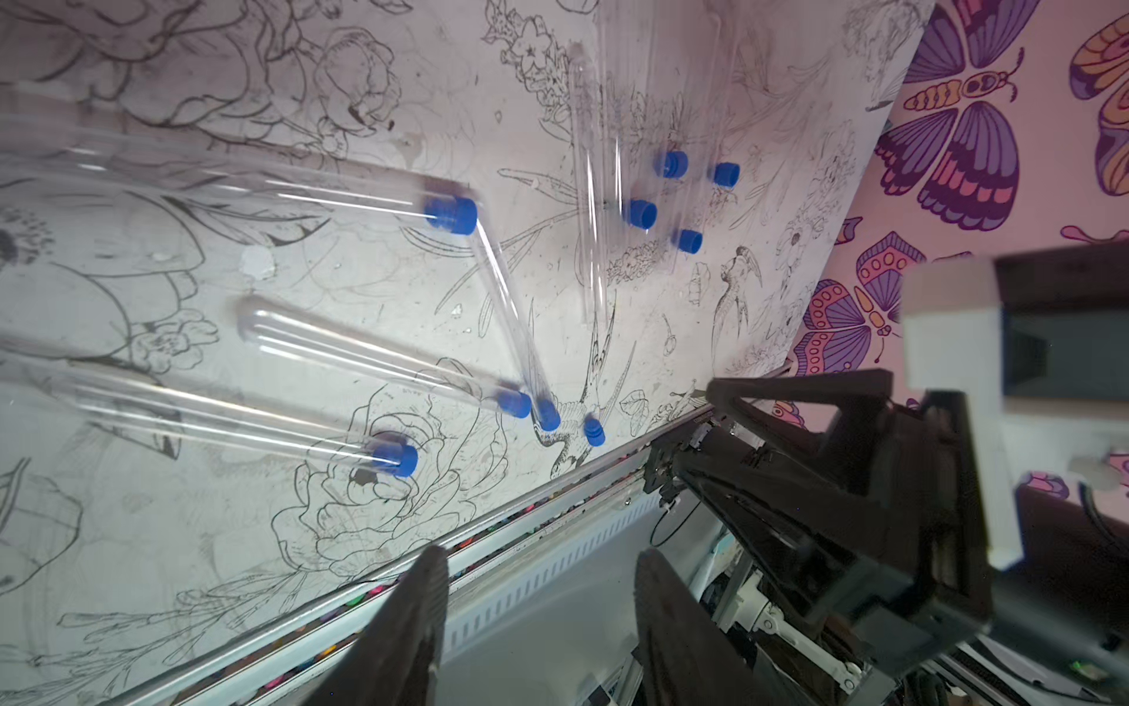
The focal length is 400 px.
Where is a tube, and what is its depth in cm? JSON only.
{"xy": [287, 334], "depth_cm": 16.1}
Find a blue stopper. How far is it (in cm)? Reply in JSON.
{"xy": [644, 212], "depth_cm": 24.6}
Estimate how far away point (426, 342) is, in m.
0.204
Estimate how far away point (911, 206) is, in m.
0.549
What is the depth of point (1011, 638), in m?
0.142
